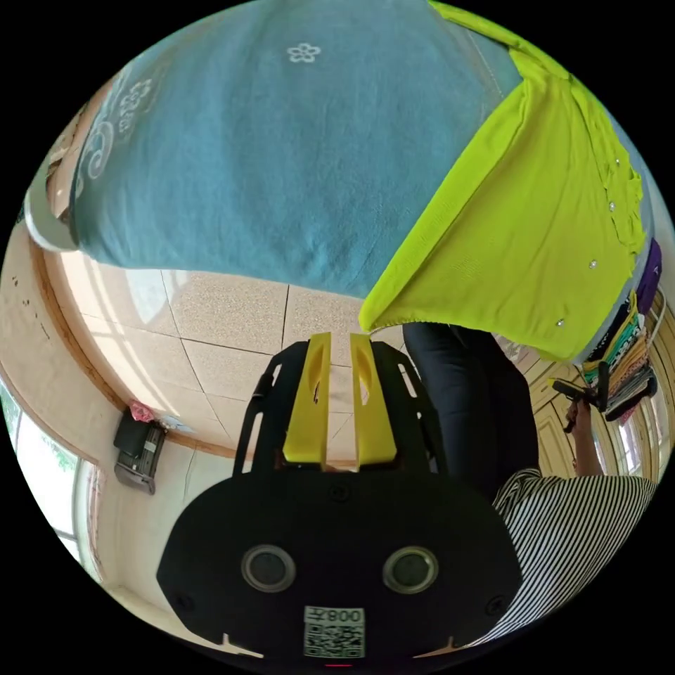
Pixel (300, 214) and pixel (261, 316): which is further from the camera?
pixel (261, 316)
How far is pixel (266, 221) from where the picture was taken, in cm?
about 14.1 cm
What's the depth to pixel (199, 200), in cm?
about 11.4 cm
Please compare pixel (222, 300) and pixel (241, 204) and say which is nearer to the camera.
pixel (241, 204)
